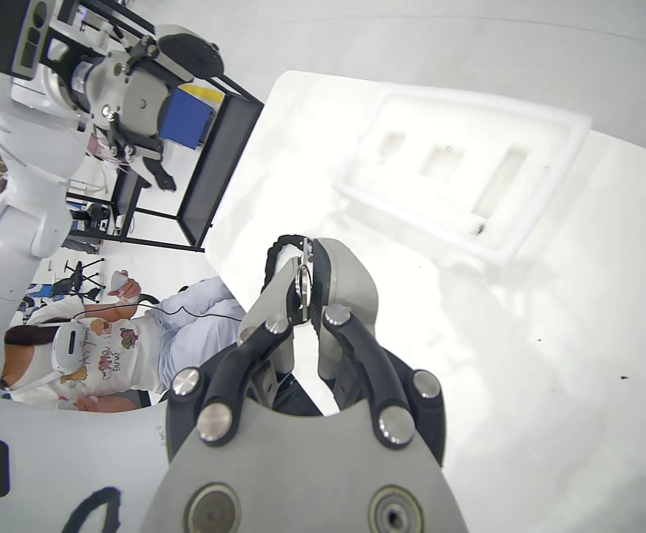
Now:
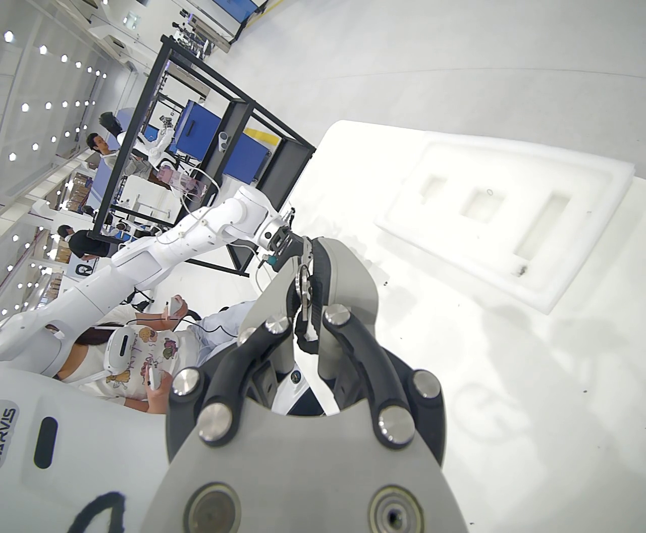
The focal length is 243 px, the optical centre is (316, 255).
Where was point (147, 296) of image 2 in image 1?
[96, 282]
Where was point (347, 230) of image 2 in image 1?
[305, 196]
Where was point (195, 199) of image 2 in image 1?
[130, 170]
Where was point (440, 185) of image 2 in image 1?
[398, 143]
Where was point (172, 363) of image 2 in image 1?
[135, 353]
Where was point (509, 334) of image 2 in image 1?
[467, 290]
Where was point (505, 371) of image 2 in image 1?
[465, 325]
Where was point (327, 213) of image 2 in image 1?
[282, 178]
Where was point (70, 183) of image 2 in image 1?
out of view
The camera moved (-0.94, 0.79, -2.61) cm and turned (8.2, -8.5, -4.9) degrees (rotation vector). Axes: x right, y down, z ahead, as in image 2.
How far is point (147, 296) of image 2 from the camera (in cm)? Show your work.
Same point in image 1: (96, 282)
Lens distortion: too large to triangulate
Estimated depth ≈ 339.6 cm
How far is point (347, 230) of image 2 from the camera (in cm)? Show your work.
Same point in image 1: (305, 196)
Lens distortion: small
With the camera's turn undone = (305, 196) rotated by (-8.2, 8.5, 4.9) degrees = (345, 232)
Shift in x = 345 - 347 = -2 px, too small to triangulate
Estimated depth ≈ 58.4 cm
